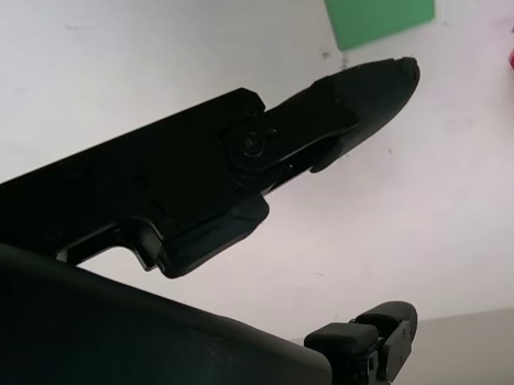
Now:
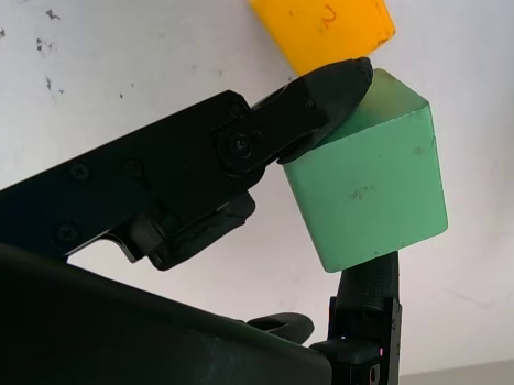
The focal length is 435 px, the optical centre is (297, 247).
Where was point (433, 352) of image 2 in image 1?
out of view
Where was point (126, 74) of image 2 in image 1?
[397, 134]
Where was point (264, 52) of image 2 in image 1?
out of view
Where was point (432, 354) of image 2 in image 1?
out of view
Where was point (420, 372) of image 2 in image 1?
out of view
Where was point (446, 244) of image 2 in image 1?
out of view
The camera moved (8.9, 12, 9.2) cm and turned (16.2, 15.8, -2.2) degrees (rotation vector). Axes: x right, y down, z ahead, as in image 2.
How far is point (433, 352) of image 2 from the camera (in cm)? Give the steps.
In image 1: out of view, so can't triangulate
Estimated depth ≈ 66.4 cm
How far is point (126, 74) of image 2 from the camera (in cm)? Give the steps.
In image 1: (397, 134)
Lens distortion: small
Without the rotation = (397, 134) rotated by (-16.2, -15.8, 2.2) degrees = (275, 263)
Shift in y = 263 - 74 = 189 px
Pixels from centre = 263 - 247 = 16 px
Depth = (focal length × move down - pixels from centre × move ahead) / shift = (435 × 12 - 16 × 9.2) / 189 = (5220 - 147.2) / 189 = 5072.8 / 189 = 26.8 cm
